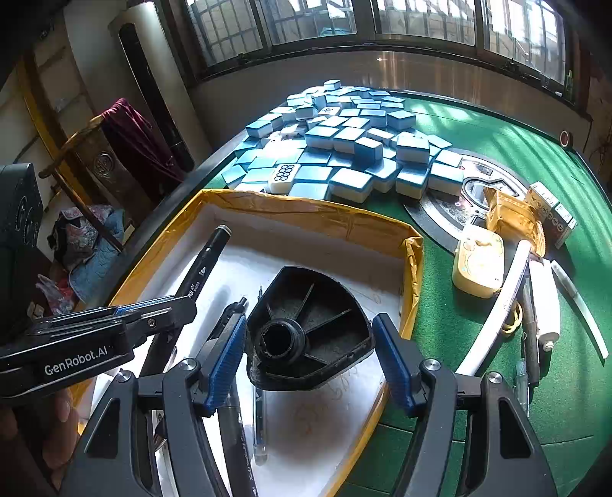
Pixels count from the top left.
distance camera the point at (369, 398) 4.9 in
Find out if the point at (466, 206) is farther than 3.9 in from the camera Yes
How far back from the lens is the point at (111, 189)? 25.0 in
Is the point at (494, 346) set back farther from the camera than the point at (503, 237)? No
Is the point at (396, 102) or the point at (505, 307) the nearer one? The point at (505, 307)
